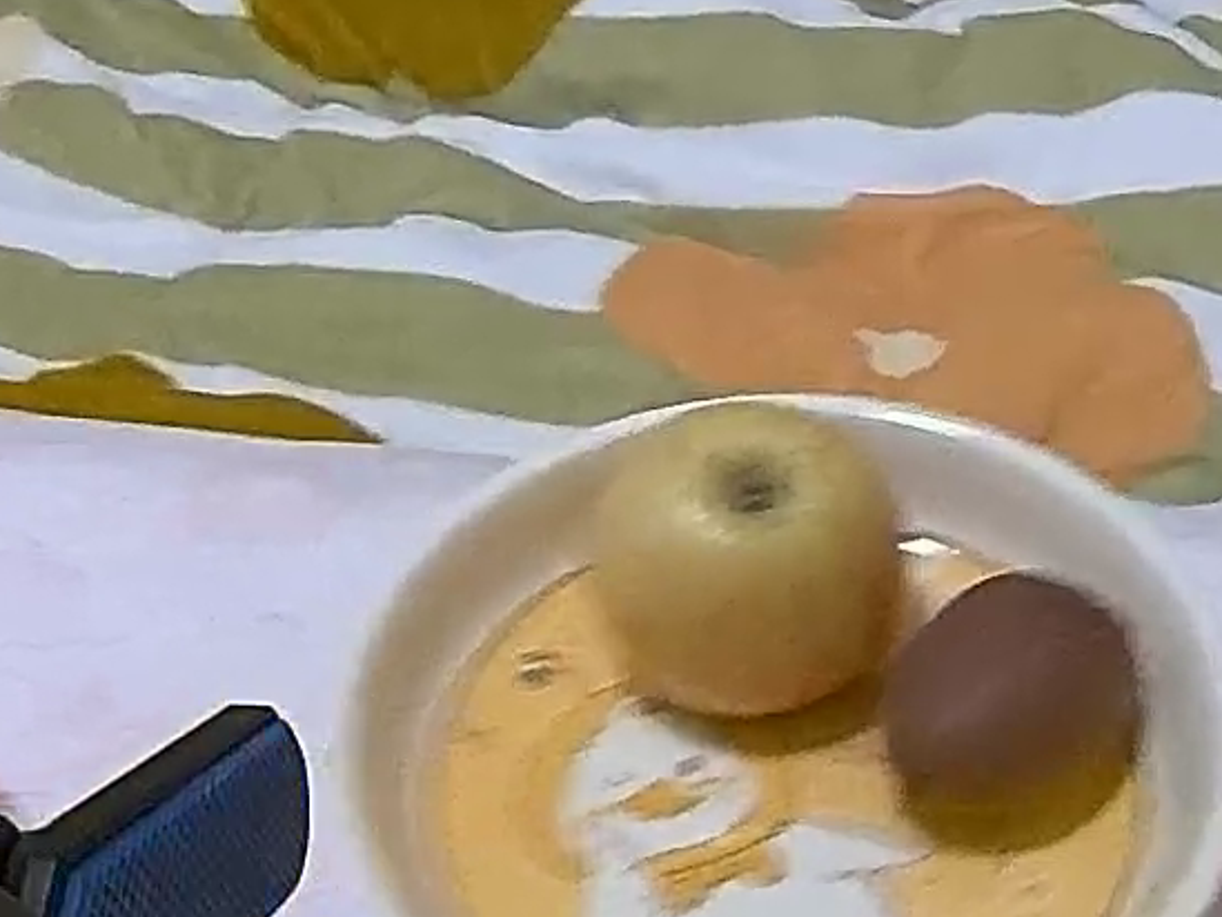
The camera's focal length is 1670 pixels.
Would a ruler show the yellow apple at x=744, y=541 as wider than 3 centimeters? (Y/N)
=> Y
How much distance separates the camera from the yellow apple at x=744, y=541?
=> 14.1 inches
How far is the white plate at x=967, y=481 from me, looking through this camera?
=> 16.6 inches
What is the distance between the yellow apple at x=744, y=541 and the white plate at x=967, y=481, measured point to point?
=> 3.3 inches
